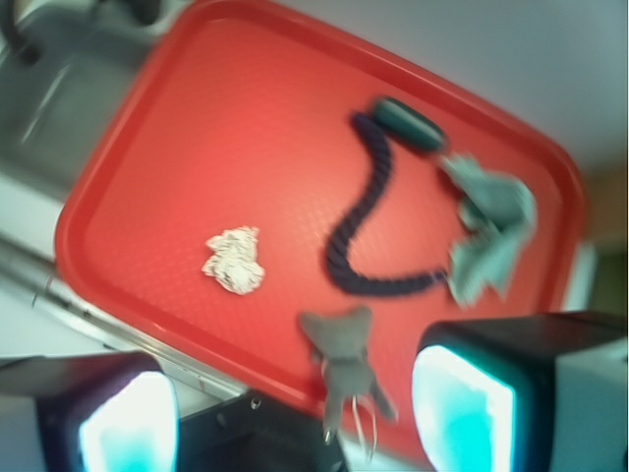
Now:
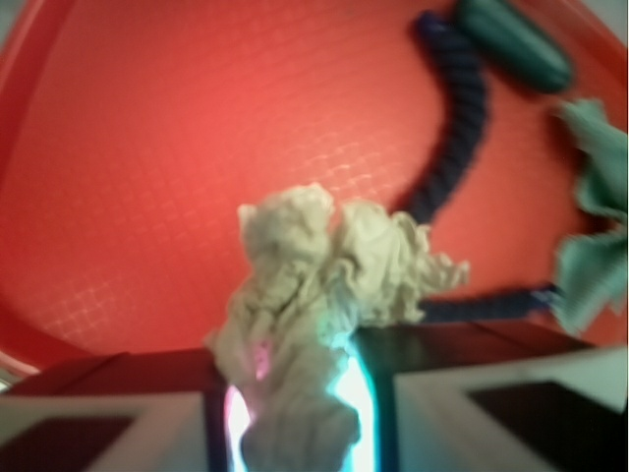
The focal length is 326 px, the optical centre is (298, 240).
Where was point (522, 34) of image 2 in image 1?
[411, 121]
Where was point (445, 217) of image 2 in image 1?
[370, 226]
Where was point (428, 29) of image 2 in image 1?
[355, 119]
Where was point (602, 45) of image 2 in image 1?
[475, 122]
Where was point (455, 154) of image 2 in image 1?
[373, 188]
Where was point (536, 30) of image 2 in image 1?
[420, 118]
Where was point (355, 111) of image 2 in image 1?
[315, 164]
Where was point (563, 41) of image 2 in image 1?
[446, 122]
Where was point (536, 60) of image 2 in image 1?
[421, 134]
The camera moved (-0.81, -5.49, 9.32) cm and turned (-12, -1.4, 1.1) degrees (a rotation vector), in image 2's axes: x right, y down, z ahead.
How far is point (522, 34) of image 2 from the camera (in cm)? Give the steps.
Same point in image 1: (411, 121)
Lens distortion: too large to triangulate
Estimated depth ≈ 13.6 cm
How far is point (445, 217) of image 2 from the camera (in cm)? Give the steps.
Same point in image 1: (370, 226)
Lens distortion: small
Corrected for the turn = (370, 226) rotated by (12, 1.4, -1.1) degrees = (380, 154)
Parallax in x = 380 - 445 = -65 px
Pixels from centre = 380 - 298 = 82 px
Depth = (focal length · move right - pixels from centre · move ahead) / parallax = (326 · (-0.81) - 82 · 9.32) / (-65) = (-264.06 - 764.24) / (-65) = -1028.3 / (-65) = 15.8 cm
